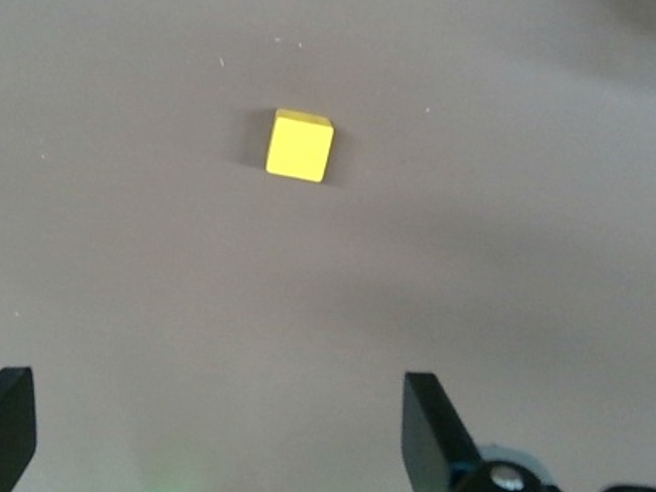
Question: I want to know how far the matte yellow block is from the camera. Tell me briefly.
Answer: The depth is 54.5 cm.

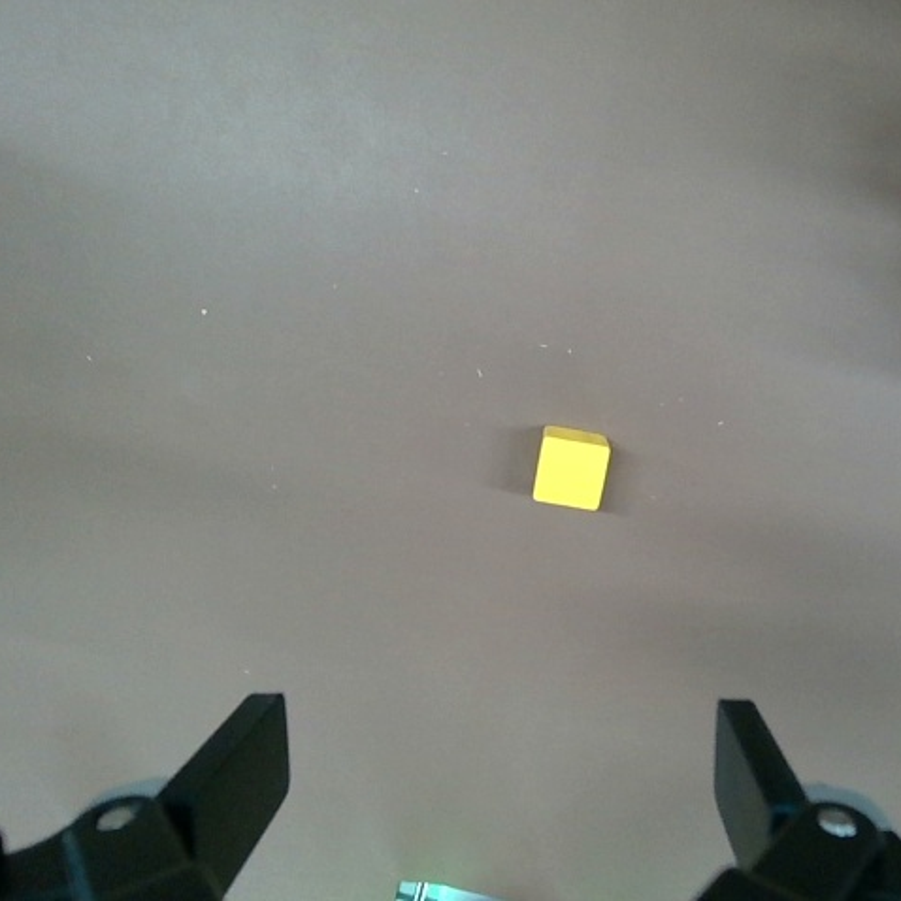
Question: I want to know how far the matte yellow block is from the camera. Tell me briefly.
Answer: The depth is 54.5 cm.

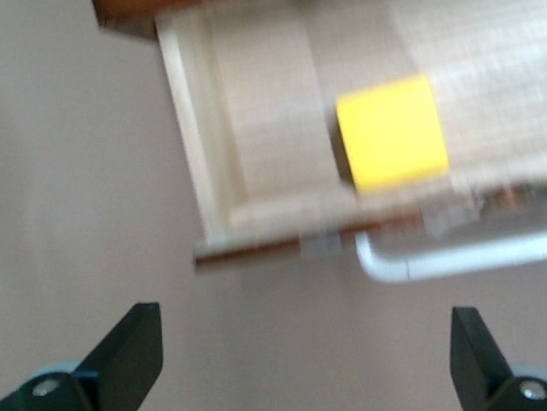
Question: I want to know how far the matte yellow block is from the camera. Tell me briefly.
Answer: The depth is 24.8 cm.

